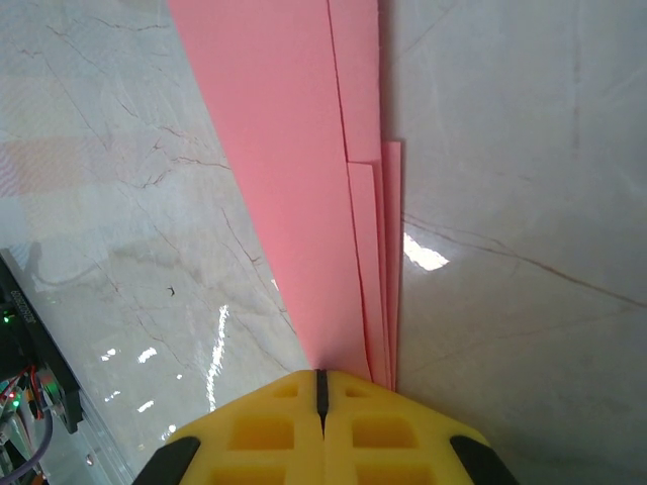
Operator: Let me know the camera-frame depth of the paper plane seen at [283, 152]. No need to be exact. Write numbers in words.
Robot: eighty millimetres
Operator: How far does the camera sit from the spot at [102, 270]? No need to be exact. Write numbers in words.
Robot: one hundred eighty-five millimetres
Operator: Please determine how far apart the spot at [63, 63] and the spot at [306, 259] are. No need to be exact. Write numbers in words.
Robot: one hundred thirty-six millimetres
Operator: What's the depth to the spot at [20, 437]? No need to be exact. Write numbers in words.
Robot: four hundred three millimetres
